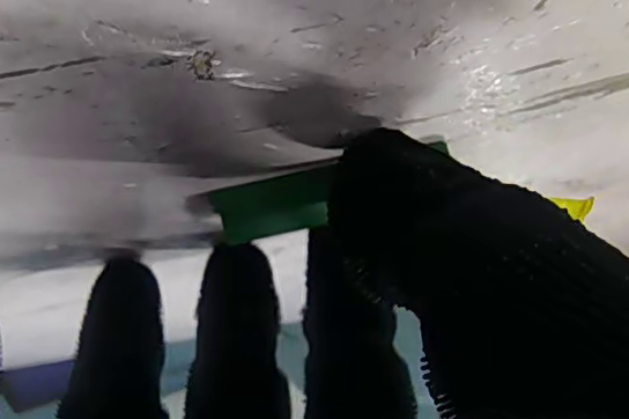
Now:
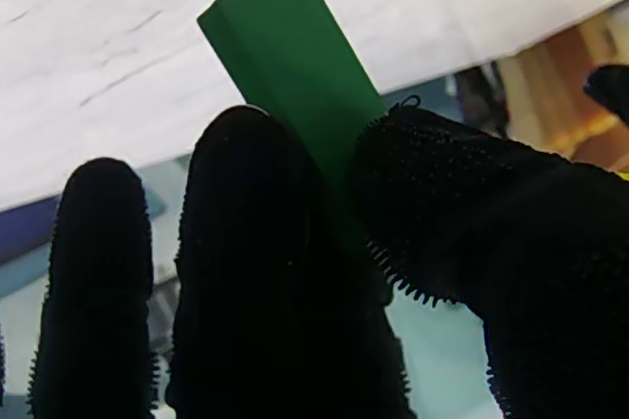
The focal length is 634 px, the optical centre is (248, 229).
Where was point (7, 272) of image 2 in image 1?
[36, 413]
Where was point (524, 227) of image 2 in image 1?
on the gripper
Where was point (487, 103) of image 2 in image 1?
hidden
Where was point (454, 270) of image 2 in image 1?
on the gripper
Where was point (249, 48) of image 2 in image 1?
moved
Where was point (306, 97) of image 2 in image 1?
moved
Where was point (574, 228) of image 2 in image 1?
on the gripper
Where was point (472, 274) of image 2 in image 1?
on the gripper
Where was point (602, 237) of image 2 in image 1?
on the gripper
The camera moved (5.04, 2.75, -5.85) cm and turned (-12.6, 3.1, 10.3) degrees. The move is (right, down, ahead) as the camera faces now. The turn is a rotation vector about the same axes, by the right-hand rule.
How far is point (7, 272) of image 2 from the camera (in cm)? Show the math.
In image 1: (36, 413)
Lens distortion: small
Without the rotation = (36, 413) rotated by (12.6, -3.1, -10.3) degrees = (31, 308)
Parallax in y = 308 - 272 = 36 px
Pixels from centre = 308 - 229 = 79 px
Depth = (focal length * move down - pixels from centre * move ahead) / parallax = (634 * 2.75 - 79 * (-5.85)) / 36 = (1743.5 - (-462.15)) / 36 = 2205.65 / 36 = 61.3 cm
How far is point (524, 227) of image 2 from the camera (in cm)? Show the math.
In image 1: it moves with the camera, so can't triangulate
Depth by eye: about 7.1 cm
